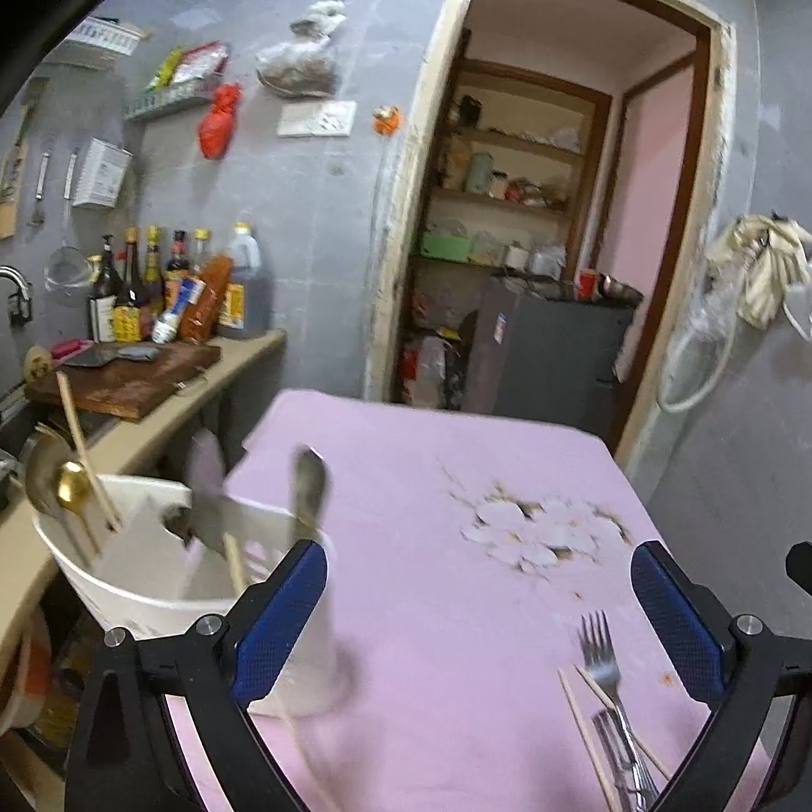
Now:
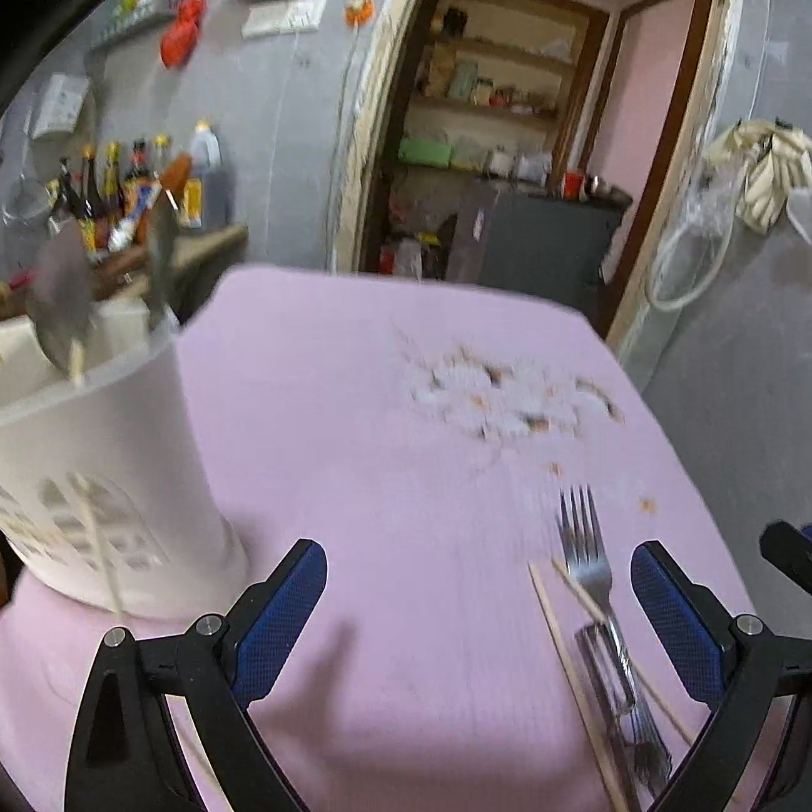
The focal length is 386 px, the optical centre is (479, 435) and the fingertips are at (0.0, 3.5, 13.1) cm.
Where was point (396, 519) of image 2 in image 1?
[458, 641]
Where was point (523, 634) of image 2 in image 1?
[554, 719]
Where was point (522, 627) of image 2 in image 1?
[554, 714]
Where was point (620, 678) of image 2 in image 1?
[624, 746]
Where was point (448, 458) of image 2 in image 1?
[493, 590]
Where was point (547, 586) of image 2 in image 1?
[571, 684]
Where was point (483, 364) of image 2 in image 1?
[517, 501]
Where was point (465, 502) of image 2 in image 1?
[510, 626]
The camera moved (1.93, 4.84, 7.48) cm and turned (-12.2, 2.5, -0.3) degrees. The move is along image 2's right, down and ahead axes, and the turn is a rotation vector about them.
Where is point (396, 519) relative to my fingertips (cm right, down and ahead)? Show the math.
Same point in image 1: (458, 641)
Lens distortion: large, but it has little effect on this depth
Corrected for the turn = (458, 641) rotated by (12.2, -2.5, 0.3) degrees = (443, 545)
Disparity in x = 443 - 396 = 47 px
Pixels from centre = 443 - 479 = -36 px
Depth = (focal length × move right - pixels from centre × move ahead) / disparity = (386 × 1.93 - (-36) × 7.48) / 47 = (744.98 - (-269.28)) / 47 = 1014.26 / 47 = 21.6 cm
Right of the camera ≈ -4.7 cm
Down from the camera ≈ 4.9 cm
From the fingertips = (right, down, depth) - fingertips = (-4.7, 4.9, 21.6) - (0.0, 3.5, 13.1) = (-4.7, 1.4, 8.5) cm
Between the fingers? no
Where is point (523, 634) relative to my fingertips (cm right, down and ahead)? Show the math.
Same point in image 1: (554, 719)
Lens distortion: too large to triangulate
Depth by eye ≈ 16.9 cm
Right of the camera ≈ 2.1 cm
Down from the camera ≈ 9.7 cm
From the fingertips = (right, down, depth) - fingertips = (2.1, 9.7, 16.9) - (0.0, 3.5, 13.1) = (2.1, 6.2, 3.8) cm
Between the fingers? no
